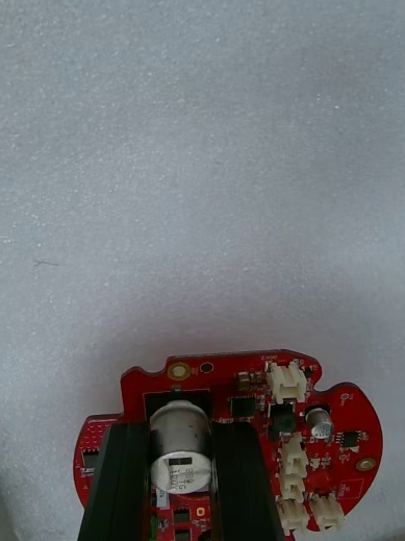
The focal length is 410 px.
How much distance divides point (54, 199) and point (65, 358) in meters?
0.049

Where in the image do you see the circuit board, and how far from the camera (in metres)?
(332, 440), 0.133 metres

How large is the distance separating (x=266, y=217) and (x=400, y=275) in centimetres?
4.8

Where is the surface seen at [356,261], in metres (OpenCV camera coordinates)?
(0.045, -0.003, 0.122)

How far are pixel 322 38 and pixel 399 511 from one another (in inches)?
7.19

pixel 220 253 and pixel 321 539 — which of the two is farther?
pixel 321 539

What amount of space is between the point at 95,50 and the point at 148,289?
0.062m

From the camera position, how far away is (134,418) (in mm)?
120

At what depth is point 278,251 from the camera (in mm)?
116

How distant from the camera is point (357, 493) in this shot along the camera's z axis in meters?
0.145

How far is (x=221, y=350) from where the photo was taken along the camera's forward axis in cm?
12.9

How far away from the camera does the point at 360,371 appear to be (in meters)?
0.142

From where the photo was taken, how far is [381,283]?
127 millimetres

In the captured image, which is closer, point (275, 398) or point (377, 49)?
point (377, 49)

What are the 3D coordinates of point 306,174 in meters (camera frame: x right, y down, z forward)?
(0.027, -0.025, 0.107)

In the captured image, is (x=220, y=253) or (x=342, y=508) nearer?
(x=220, y=253)

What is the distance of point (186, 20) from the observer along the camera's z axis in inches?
3.41

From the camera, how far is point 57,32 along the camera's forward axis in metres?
0.084
